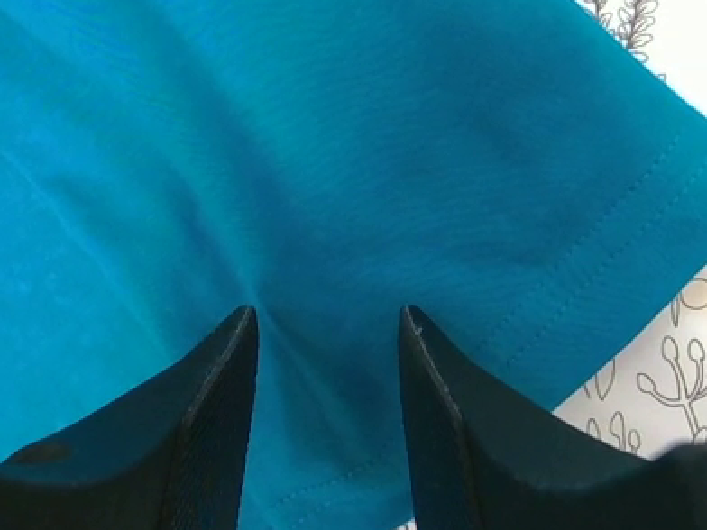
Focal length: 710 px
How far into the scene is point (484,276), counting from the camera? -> 15.5 centimeters
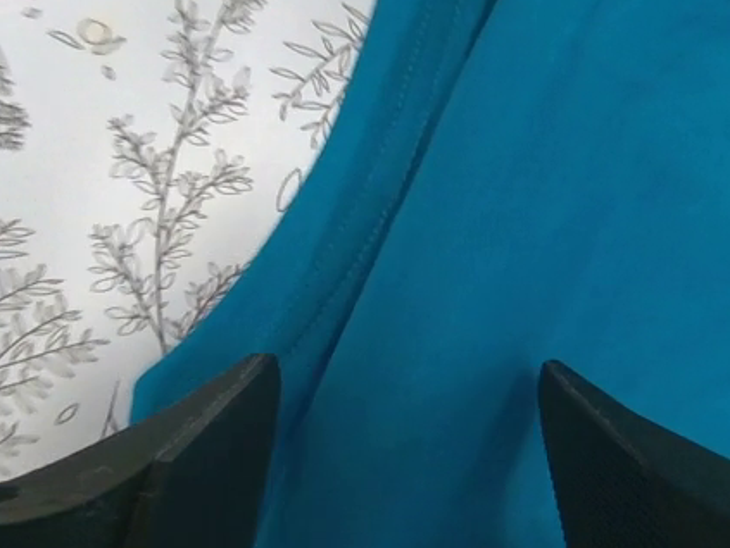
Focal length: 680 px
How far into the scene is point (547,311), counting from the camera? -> 15.3 centimeters
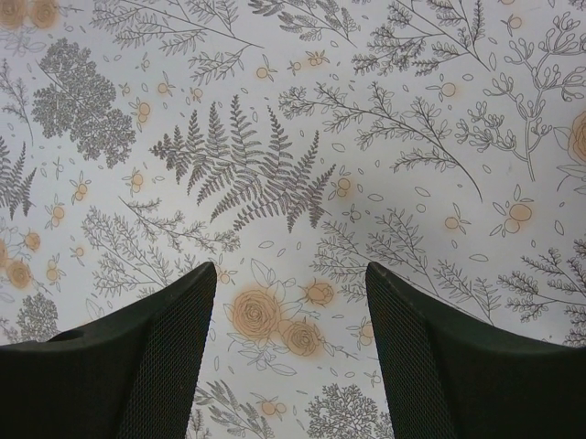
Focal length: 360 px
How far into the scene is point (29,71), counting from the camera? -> 33.4 centimeters
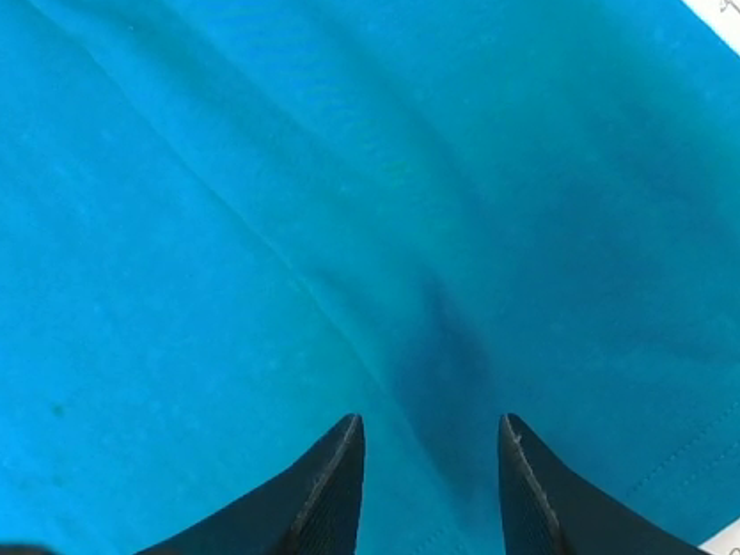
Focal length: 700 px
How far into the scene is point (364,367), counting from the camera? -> 17.9 centimeters
